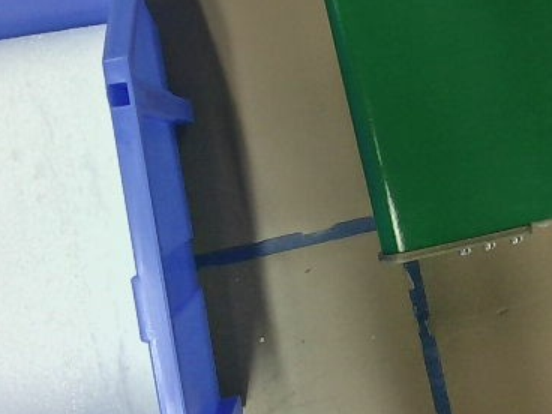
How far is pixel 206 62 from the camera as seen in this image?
0.438 metres

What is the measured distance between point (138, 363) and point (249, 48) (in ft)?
0.670

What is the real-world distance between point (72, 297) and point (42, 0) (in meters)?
0.173

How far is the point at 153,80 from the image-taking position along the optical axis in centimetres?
38.2

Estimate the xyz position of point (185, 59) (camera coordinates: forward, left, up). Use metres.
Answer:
(0.438, 0.057, 0.093)

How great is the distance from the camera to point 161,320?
1.025 feet

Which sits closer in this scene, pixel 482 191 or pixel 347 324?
pixel 482 191

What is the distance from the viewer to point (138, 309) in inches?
12.32

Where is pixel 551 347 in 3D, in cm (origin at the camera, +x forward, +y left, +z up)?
(43.5, -17.4, -8.9)

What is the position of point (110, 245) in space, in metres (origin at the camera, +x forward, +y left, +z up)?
(0.421, 0.099, -0.023)

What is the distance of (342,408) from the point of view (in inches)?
17.56

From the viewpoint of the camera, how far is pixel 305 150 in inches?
17.21

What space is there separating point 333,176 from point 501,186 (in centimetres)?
11.2

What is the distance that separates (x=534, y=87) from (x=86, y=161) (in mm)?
258

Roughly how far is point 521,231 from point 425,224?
5.0 centimetres

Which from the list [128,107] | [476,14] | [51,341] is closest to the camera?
[128,107]

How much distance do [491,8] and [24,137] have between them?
27.6 cm

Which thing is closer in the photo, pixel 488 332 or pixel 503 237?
pixel 503 237

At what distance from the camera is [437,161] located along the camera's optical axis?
0.363m

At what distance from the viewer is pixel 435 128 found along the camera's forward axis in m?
0.362

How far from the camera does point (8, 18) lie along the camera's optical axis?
1.328ft

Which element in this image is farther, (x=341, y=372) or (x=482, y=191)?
(x=341, y=372)

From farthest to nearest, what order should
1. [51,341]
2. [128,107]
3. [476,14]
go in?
[51,341] → [476,14] → [128,107]
